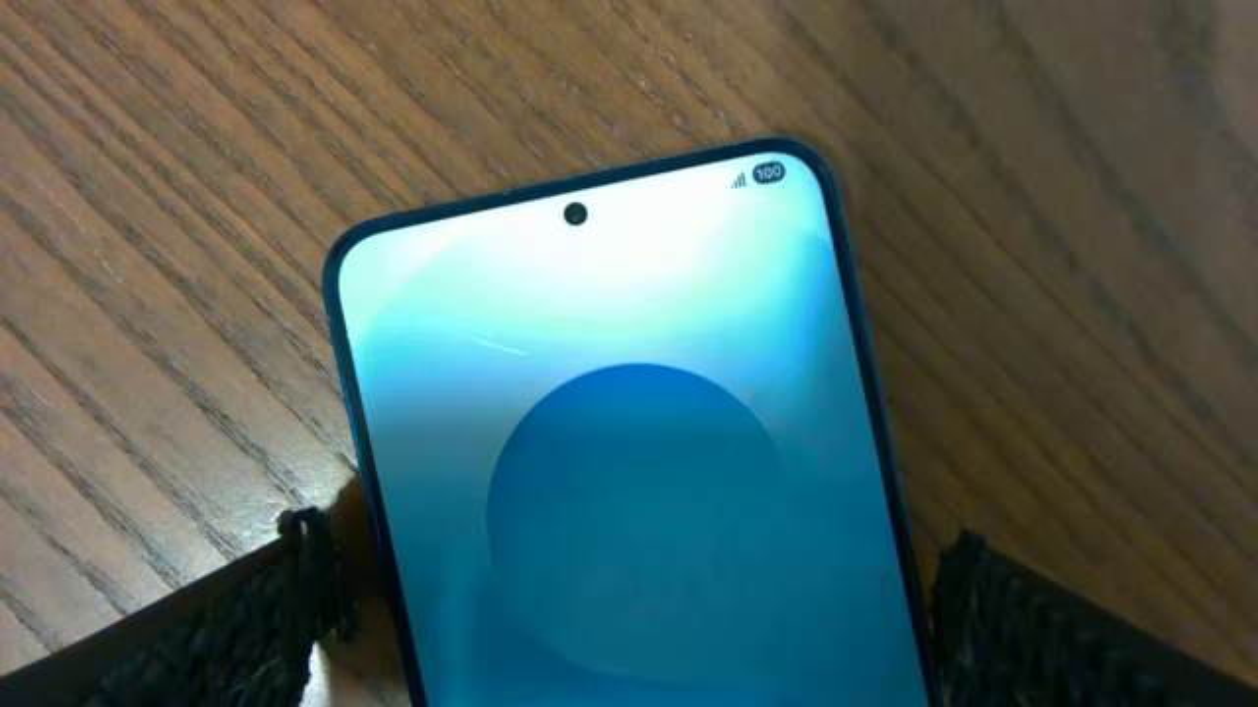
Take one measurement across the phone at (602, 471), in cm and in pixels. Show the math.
Real span ≈ 7.7 cm
Opposite edges: (373, 518), (884, 414)
Apparent span = √((884 - 373)² + (518 - 414)²) = 521 px
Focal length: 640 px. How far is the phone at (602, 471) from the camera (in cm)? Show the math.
Depth = focal length × real span / apparent span = 640 × 7.7 / 521 = 9.5 cm
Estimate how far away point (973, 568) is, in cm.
8.8
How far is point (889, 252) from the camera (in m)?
0.100
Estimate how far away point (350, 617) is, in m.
0.096
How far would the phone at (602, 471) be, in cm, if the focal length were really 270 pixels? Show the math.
Depth = focal length × real span / apparent span = 270 × 7.7 / 521 = 4.0 cm
